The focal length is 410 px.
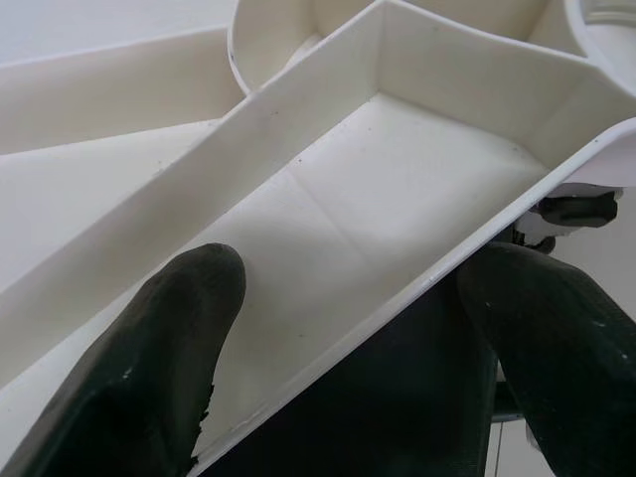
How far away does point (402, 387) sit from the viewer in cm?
10.8

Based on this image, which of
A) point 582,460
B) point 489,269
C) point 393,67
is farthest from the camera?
point 393,67

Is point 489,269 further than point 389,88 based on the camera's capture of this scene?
No

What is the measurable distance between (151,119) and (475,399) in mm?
127

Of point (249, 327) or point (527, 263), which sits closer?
point (527, 263)

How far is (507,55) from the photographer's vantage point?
3.56 inches

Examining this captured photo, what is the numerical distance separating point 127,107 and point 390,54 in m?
0.08

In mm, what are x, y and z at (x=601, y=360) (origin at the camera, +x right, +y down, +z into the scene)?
(40, 18, 57)

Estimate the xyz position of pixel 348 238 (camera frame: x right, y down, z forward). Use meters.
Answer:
(0.007, 0.000, 0.111)

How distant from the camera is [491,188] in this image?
0.11 metres

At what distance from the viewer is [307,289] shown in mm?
109

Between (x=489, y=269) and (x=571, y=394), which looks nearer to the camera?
(x=571, y=394)

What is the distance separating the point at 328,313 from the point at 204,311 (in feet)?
0.13

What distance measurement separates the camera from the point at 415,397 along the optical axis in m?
0.11

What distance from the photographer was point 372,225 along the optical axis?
0.11 metres

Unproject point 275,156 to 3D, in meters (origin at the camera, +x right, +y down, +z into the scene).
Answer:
(-0.014, -0.024, 0.115)

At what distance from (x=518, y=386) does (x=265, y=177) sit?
0.270 ft

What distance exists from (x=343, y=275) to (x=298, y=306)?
0.01m

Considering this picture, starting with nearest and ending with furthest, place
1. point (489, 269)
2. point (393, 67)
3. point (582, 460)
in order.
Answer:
point (582, 460) → point (489, 269) → point (393, 67)

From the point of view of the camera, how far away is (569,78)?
8.5cm

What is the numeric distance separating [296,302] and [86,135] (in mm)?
89

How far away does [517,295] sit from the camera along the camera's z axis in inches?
2.98

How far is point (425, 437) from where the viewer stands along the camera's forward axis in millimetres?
103
